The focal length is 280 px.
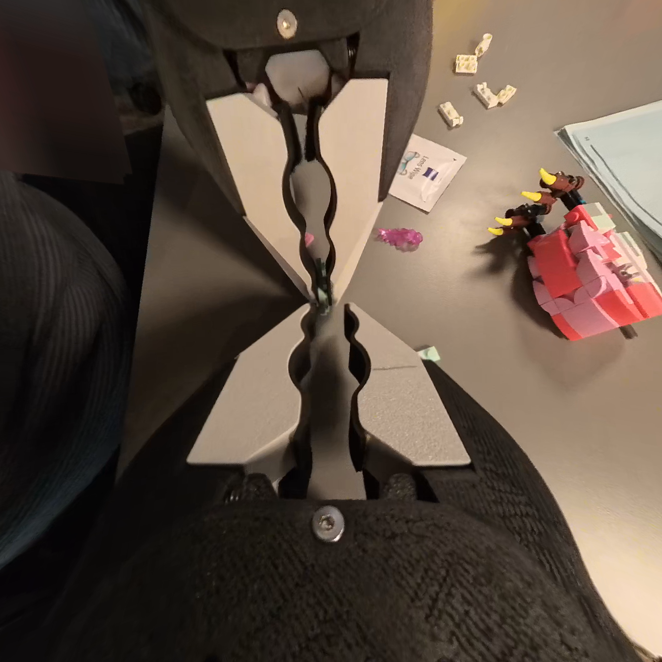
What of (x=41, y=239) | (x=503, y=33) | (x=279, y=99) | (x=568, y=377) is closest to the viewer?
(x=279, y=99)

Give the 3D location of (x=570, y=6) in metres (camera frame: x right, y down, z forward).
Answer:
(0.218, -0.295, 0.253)

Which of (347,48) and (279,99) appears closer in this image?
(347,48)

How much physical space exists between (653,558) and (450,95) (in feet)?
1.02

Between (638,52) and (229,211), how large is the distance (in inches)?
14.17

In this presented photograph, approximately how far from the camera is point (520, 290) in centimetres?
16.9

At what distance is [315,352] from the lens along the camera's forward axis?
16.2 centimetres

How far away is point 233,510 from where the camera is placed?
0.170ft

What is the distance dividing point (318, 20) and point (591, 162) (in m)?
0.22

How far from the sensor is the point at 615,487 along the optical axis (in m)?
0.14

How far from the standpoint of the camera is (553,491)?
135mm

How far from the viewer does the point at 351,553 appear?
0.05 meters

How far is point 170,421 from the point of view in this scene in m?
0.07

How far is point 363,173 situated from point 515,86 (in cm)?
21.9

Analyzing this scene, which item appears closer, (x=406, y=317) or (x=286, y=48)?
(x=286, y=48)

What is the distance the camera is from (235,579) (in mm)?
44

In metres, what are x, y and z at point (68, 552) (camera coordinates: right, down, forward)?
(-0.188, 0.159, 0.199)
